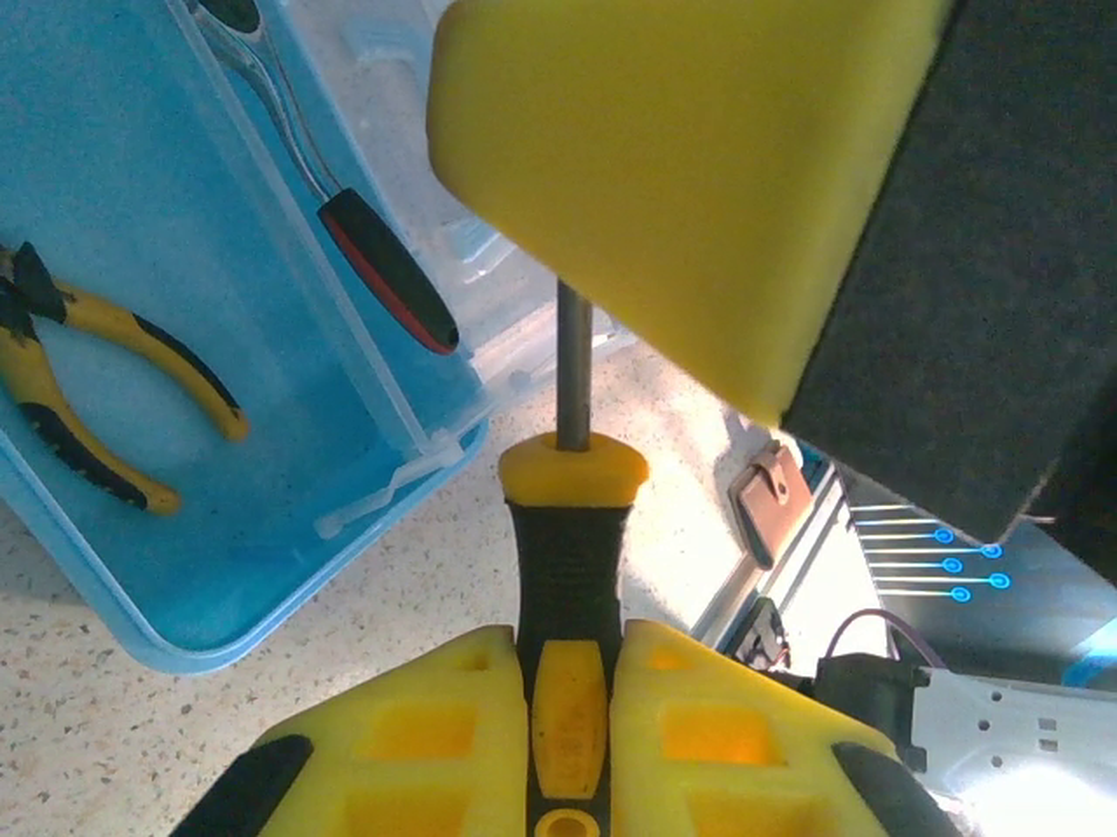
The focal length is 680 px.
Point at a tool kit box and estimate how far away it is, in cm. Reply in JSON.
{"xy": [177, 222], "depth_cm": 27.2}
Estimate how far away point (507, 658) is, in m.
0.080
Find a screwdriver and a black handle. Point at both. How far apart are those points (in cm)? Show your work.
Screwdriver: at (571, 480), depth ≈ 7.4 cm
Black handle: at (386, 265), depth ≈ 23.8 cm
Difference across the image ≈ 8.6 cm
Depth difference = 23.8 − 7.4 = 16.4 cm
Total distance = √(difference across the image² + depth difference²) = √(8.6² + 16.4²) = 18.5 cm
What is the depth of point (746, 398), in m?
0.054
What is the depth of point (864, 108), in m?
0.044
